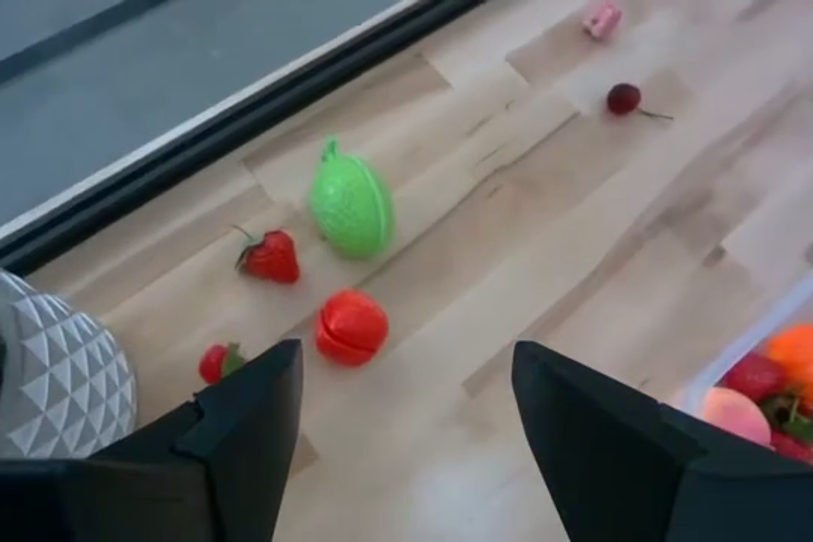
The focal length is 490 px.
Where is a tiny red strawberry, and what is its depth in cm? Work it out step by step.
Location: (222, 360)
Endpoints: (201, 373), (238, 348)
Size in the image = √((238 - 201)² + (373 - 348)²) = 45 px
Physical size ≈ 2.6 cm
Depth = focal length × physical size / size in the image = 490 × 2.6 / 45 = 28.3 cm
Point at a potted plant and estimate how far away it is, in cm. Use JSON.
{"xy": [8, 377], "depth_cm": 17.7}
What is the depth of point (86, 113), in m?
1.31
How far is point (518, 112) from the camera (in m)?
0.38
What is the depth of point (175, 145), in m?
0.33
